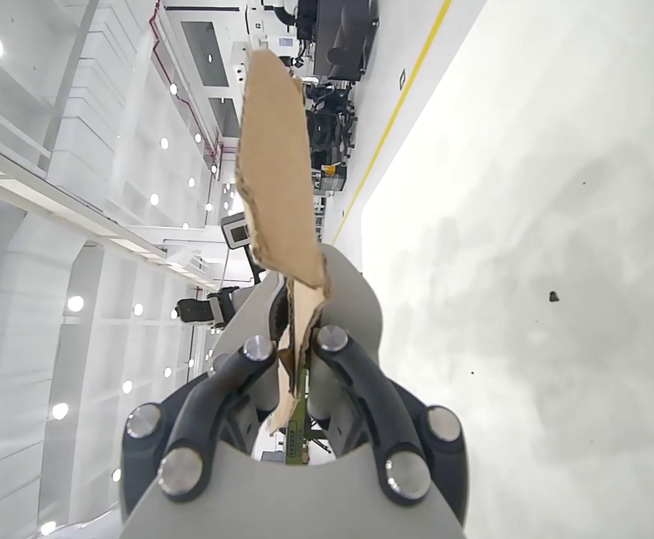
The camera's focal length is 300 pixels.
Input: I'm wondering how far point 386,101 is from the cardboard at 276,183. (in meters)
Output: 2.50
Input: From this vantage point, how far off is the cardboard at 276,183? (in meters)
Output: 0.08
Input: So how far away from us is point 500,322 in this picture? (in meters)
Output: 0.27
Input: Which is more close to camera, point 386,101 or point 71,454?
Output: point 386,101
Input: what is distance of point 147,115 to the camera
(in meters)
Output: 4.86
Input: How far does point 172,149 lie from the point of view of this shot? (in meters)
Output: 5.68
